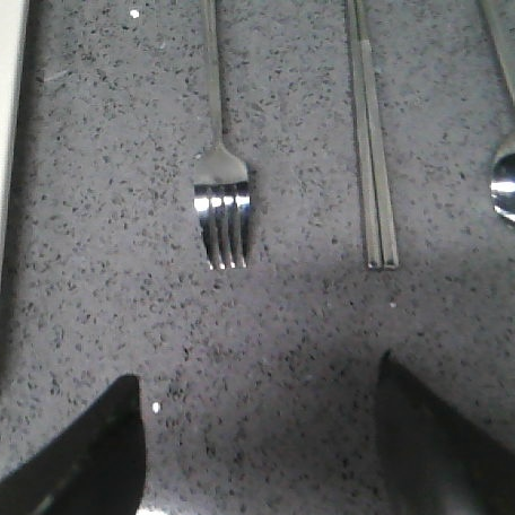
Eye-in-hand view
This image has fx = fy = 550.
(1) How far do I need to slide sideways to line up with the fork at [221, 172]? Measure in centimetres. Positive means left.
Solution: +1.6
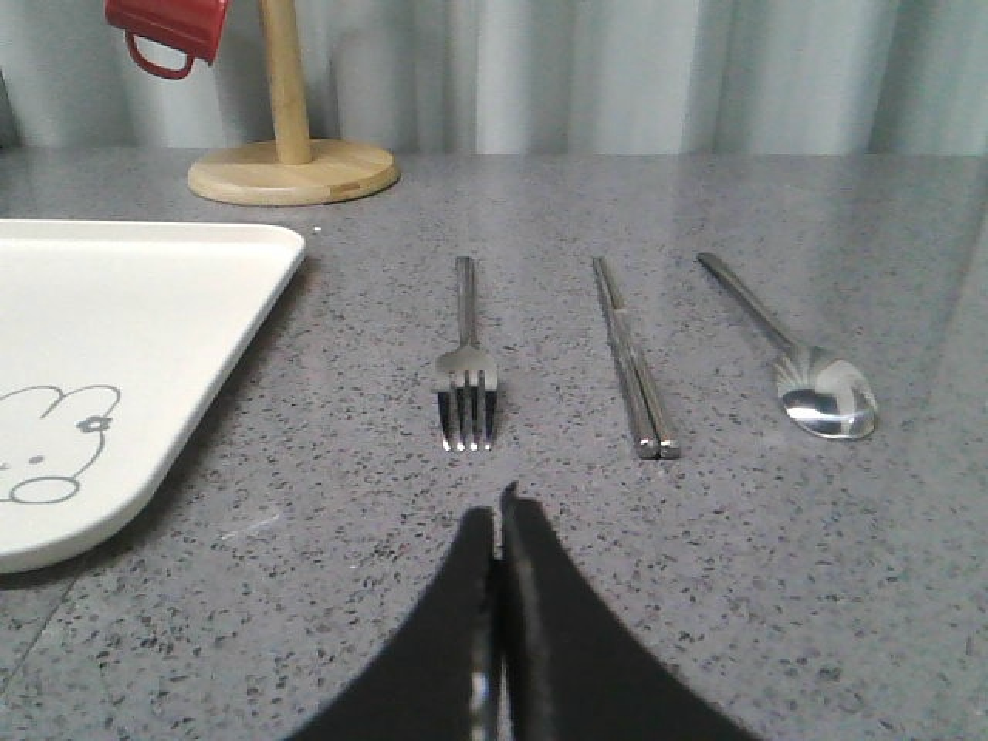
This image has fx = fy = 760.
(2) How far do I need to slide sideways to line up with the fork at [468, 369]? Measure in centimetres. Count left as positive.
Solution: +1.2
